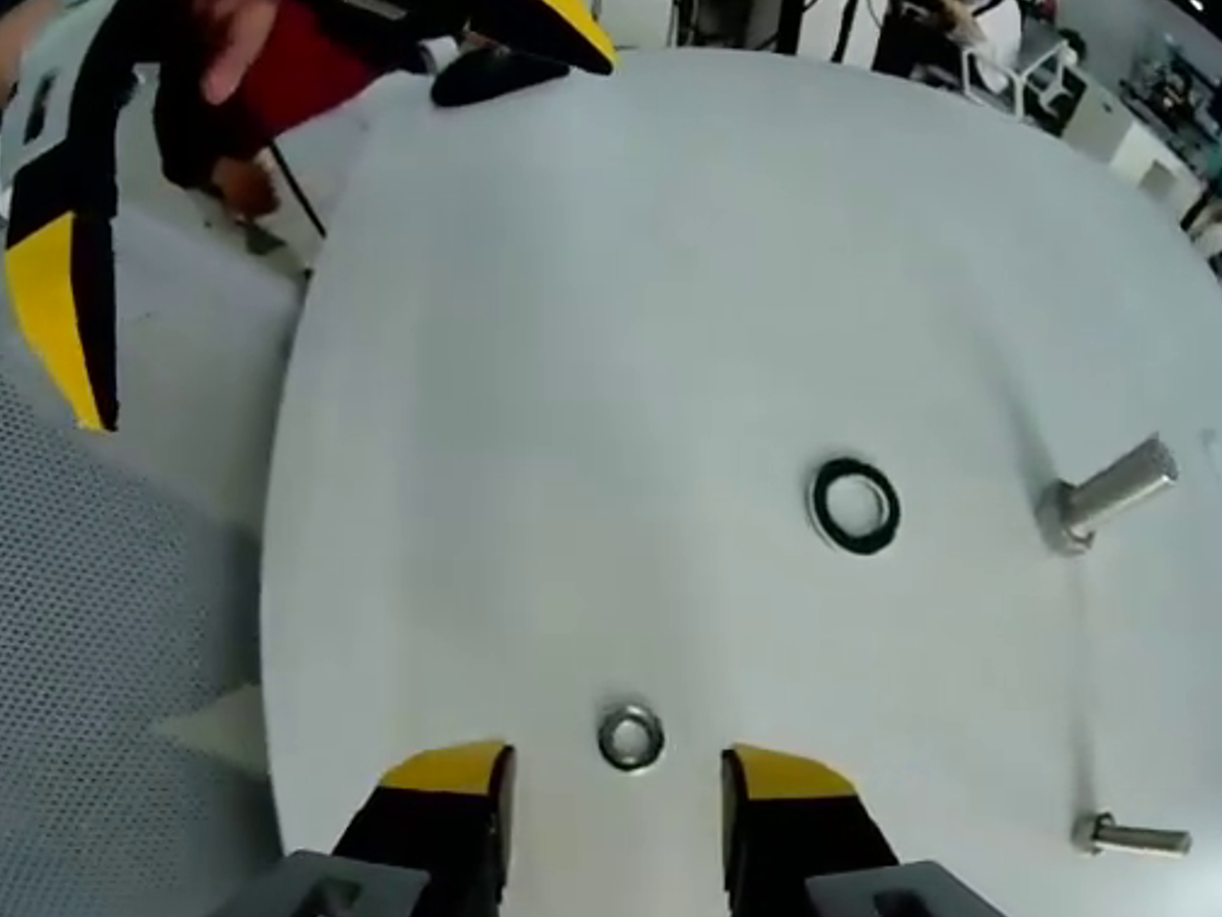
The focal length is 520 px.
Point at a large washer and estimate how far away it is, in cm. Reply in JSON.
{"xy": [857, 505], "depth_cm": 14.9}
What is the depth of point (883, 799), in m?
0.12
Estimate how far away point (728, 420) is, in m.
0.16
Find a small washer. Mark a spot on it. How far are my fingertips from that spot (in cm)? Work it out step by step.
Where the fingertips would meet: pixel (611, 762), depth ≈ 12.5 cm
Small washer: pixel (631, 736), depth ≈ 13.1 cm
Forward = object depth - fingertip depth = 13.1 - 12.5 = 0.6 cm
Right of the fingertips ≈ 0.6 cm
Down from the fingertips ≈ -0.5 cm
Straight-line distance = √(forward² + right² + down²) = √(0.6² + 0.6² + (-0.5)²) = 1.0 cm
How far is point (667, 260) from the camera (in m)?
0.19
